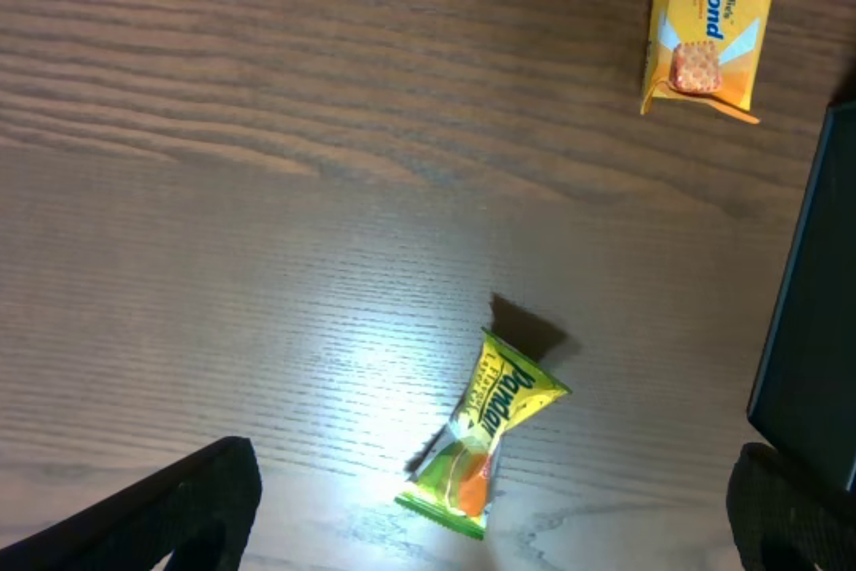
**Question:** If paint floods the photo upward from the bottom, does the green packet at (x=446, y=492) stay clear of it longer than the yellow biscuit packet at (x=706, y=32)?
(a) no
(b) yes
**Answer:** (a) no

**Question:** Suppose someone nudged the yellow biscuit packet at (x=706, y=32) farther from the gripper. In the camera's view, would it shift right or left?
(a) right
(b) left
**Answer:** (a) right

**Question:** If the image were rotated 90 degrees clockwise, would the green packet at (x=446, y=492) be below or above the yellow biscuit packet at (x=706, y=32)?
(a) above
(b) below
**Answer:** (a) above

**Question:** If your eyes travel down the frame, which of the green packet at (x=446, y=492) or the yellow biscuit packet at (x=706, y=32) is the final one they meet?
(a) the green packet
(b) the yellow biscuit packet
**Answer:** (a) the green packet

